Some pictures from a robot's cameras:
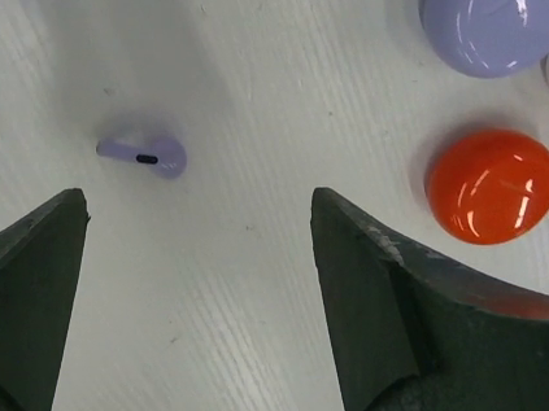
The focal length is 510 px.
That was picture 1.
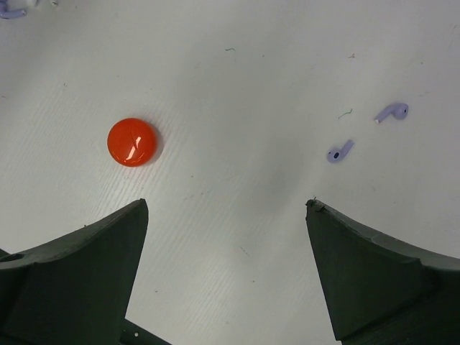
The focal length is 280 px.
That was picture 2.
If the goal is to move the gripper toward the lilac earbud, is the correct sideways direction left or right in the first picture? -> left
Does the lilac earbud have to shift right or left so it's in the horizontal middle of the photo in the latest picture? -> left
